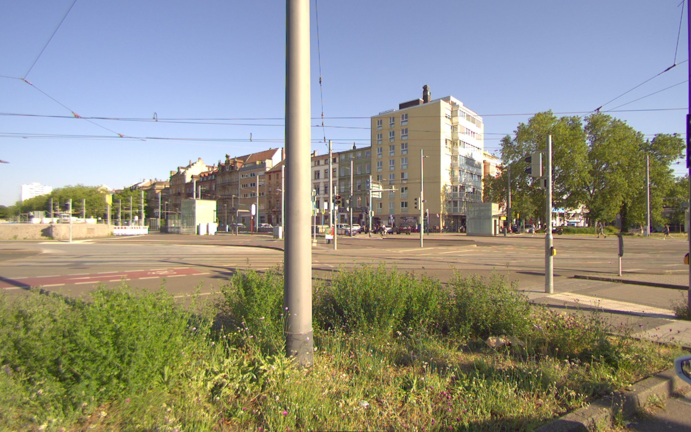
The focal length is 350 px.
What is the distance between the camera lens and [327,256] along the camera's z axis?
15497 mm

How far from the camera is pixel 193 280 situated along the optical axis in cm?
903

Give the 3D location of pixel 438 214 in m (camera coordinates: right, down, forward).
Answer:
(16.19, -0.64, 63.18)

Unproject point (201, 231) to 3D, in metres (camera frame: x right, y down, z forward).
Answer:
(-17.82, 1.46, 42.90)

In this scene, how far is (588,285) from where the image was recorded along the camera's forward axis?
27.9 feet

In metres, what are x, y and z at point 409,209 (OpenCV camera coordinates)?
(11.59, -1.65, 66.90)

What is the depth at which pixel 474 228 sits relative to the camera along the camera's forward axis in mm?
47193

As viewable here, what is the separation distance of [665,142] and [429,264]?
238 feet

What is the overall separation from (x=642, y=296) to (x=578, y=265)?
5.30m

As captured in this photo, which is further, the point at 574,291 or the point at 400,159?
the point at 400,159

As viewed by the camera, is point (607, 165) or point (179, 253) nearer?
point (179, 253)

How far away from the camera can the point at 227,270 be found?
10.9m

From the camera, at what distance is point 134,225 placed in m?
45.6

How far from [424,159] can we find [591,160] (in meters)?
30.6

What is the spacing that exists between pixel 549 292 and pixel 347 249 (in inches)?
472

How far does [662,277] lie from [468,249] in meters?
10.6

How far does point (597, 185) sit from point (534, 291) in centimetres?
6455

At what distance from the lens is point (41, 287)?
26.3 ft

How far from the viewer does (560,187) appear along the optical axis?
62069 mm

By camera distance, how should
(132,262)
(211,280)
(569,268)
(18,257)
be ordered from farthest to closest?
(18,257) → (132,262) → (569,268) → (211,280)

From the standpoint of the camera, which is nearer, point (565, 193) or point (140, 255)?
point (140, 255)

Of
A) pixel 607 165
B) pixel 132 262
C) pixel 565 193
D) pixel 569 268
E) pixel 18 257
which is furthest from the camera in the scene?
pixel 565 193

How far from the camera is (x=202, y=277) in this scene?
380 inches
